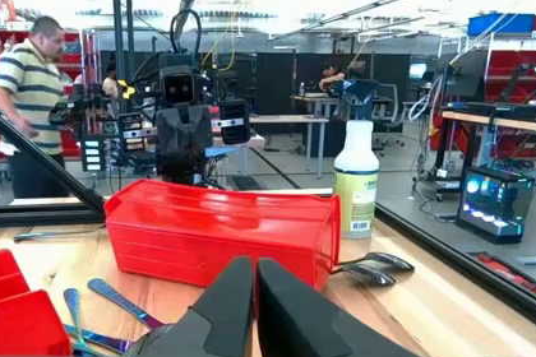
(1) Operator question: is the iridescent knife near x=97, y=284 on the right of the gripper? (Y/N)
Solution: N
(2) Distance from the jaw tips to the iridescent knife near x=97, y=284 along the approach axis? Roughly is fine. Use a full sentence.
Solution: Counting only the direction the gripper points, the iridescent knife near x=97, y=284 is ahead of the jaw tips by 354 mm.
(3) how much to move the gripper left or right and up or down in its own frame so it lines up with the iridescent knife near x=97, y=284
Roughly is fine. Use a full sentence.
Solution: The sideways and vertical offset from the gripper's axis to the iridescent knife near x=97, y=284 is 160 mm to the left and 222 mm down.
